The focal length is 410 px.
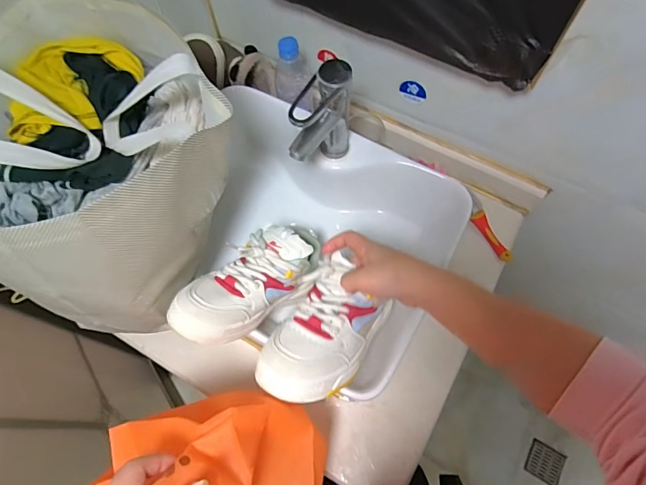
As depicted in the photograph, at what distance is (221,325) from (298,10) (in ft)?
1.77

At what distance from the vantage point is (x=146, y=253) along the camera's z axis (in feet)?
1.42

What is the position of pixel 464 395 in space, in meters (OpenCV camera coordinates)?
(0.430, 0.467, 1.243)

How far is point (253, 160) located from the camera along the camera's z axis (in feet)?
2.56

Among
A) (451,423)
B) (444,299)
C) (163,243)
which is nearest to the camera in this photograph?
(444,299)

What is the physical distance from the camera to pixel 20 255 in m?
0.37

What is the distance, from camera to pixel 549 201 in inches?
28.66

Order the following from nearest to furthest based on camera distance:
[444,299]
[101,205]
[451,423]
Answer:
[101,205] < [444,299] < [451,423]

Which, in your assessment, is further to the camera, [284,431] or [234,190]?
[234,190]

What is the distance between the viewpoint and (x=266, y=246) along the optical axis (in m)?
0.55

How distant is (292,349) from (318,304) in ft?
0.21

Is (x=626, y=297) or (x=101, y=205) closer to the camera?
(x=101, y=205)

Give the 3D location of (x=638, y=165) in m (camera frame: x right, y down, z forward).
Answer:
(0.477, -0.117, 0.618)

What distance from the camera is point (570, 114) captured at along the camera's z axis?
600 millimetres

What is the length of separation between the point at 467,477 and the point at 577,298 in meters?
0.70

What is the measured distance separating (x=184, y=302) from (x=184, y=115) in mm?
245

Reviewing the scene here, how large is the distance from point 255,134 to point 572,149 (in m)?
0.54

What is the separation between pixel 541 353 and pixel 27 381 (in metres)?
0.97

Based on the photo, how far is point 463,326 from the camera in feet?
1.31

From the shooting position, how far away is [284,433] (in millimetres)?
422

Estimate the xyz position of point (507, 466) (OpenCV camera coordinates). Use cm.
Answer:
(54.5, 66.1, 120.6)

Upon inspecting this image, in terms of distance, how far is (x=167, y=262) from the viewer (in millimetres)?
467
